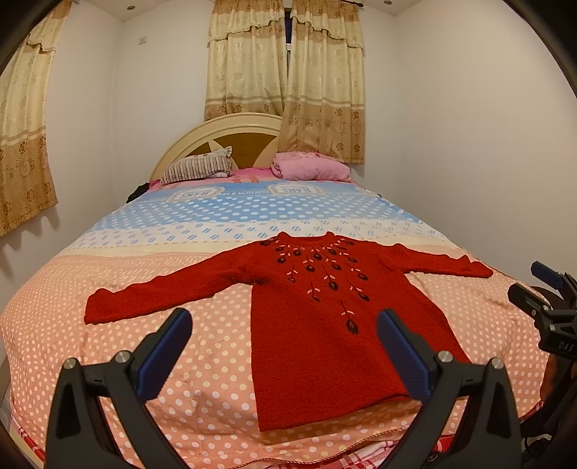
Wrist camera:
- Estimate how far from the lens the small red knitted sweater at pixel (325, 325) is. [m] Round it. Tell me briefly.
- Roughly 0.3 m.
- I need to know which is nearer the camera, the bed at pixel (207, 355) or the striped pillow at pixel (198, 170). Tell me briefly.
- Closer: the bed
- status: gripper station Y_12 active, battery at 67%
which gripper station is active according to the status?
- the active gripper station is Y_12.
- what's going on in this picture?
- a long-sleeved top with a dark leafy pattern is spread out on a bed with pillows at the far end, with black gripper fingers reaching in from the bottom and another gripper at the right edge.
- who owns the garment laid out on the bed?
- can't tell from the photo
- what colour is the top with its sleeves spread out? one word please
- red
